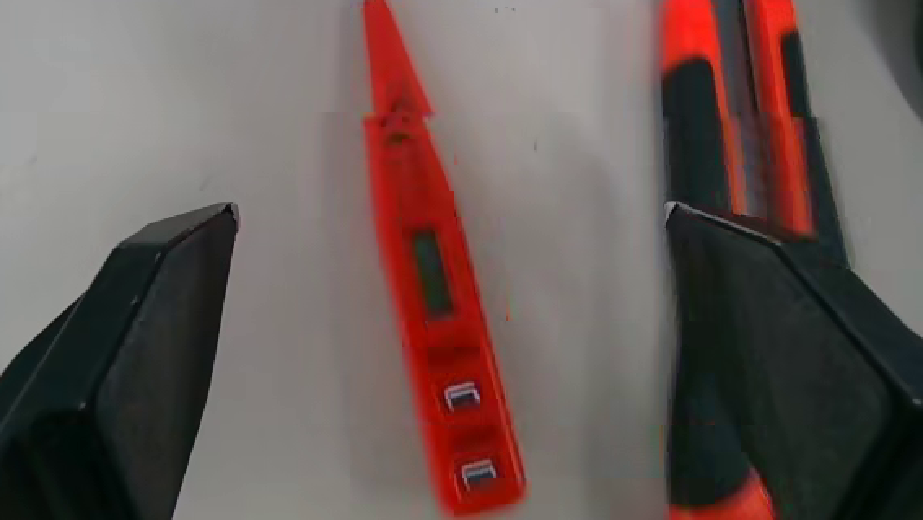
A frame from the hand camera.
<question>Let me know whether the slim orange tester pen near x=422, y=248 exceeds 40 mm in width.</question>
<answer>no</answer>
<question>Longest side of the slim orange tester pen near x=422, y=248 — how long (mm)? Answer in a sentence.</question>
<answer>From one end to the other, the slim orange tester pen near x=422, y=248 is roughly 109 mm.</answer>
